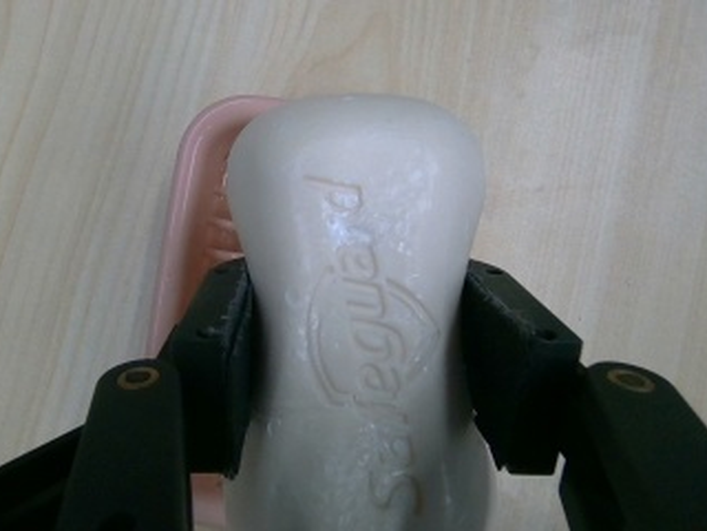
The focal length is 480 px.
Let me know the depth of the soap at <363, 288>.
7.5cm

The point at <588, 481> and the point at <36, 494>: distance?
7.3cm

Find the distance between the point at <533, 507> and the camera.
16.7cm

